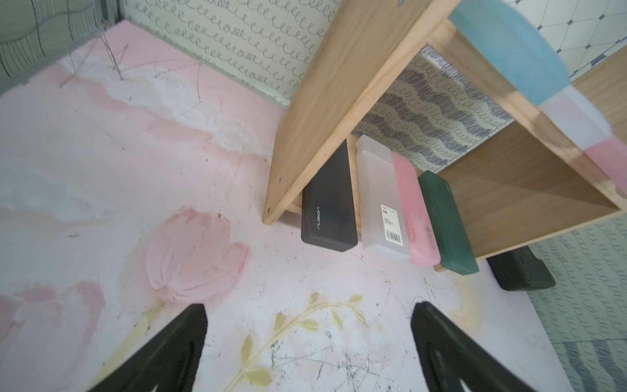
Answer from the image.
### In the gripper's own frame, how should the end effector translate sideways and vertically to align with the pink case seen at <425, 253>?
right by 0.182 metres, down by 0.149 metres

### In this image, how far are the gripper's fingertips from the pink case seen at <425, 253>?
0.310 metres

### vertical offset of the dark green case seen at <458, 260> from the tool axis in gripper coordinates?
down by 0.179 metres

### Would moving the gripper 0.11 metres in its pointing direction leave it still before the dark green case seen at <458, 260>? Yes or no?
yes

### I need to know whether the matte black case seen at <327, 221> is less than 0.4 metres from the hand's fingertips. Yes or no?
yes

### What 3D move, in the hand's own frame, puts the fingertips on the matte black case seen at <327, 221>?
right by 0.022 metres, down by 0.062 metres, forward by 0.159 metres

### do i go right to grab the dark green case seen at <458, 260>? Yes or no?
yes

